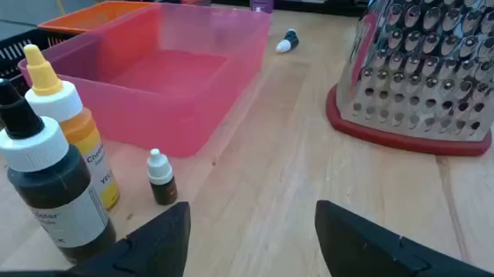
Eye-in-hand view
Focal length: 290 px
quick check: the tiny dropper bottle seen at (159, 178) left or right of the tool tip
left
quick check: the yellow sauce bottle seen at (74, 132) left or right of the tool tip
left
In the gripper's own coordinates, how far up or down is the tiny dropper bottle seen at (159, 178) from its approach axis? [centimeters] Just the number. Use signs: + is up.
-2.7
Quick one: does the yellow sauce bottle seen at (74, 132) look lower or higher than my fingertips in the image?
higher
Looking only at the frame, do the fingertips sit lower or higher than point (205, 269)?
higher
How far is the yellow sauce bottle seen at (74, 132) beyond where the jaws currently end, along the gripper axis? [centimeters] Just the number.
7.0
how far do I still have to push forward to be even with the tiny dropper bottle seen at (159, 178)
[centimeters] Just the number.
9.3
